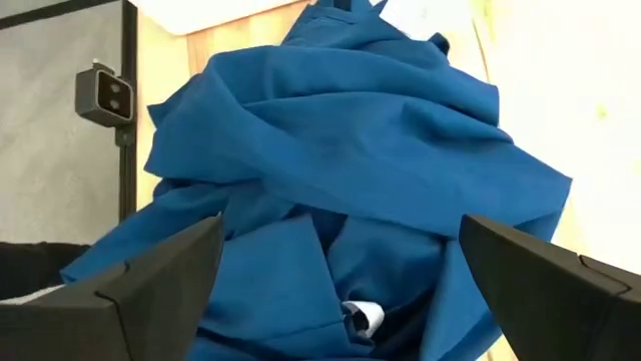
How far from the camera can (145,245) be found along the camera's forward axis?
9.09 inches

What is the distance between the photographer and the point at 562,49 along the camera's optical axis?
0.293 m

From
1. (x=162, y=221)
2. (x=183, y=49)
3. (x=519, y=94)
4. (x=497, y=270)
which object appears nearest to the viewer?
(x=497, y=270)

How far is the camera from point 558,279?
69 millimetres

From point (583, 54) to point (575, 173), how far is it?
11.0 centimetres

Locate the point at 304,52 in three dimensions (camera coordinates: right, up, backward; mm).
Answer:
(-8, 82, -211)

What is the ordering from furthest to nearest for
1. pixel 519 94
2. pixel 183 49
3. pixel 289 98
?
1. pixel 183 49
2. pixel 519 94
3. pixel 289 98

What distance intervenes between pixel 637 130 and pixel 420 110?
0.713ft

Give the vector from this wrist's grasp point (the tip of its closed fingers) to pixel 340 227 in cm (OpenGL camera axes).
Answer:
(0.3, -0.9, -8.6)

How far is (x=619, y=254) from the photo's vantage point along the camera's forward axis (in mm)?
257

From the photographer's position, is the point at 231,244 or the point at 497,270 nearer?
the point at 497,270

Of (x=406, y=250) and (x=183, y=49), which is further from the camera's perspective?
(x=183, y=49)

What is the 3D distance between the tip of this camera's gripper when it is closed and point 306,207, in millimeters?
89

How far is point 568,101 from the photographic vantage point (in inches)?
11.19

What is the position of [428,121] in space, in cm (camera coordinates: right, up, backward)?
(6.8, 3.6, -20.1)

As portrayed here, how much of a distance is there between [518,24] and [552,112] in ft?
0.299

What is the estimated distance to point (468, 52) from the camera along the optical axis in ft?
1.012

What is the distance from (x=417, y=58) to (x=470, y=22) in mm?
148

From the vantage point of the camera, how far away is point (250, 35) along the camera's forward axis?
13.94 inches

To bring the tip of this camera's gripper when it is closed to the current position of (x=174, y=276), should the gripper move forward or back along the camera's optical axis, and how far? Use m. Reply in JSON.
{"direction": "back", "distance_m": 0.032}

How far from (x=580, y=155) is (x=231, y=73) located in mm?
291

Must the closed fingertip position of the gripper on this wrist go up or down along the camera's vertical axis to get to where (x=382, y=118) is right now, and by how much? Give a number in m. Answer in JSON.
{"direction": "up", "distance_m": 0.054}

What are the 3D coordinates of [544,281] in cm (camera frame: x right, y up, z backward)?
(5.1, -2.3, -7.3)

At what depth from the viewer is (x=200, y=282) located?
0.090m

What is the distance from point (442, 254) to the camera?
0.191m

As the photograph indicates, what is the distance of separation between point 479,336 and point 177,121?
22.9 centimetres

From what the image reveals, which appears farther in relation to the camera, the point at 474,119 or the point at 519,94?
the point at 519,94
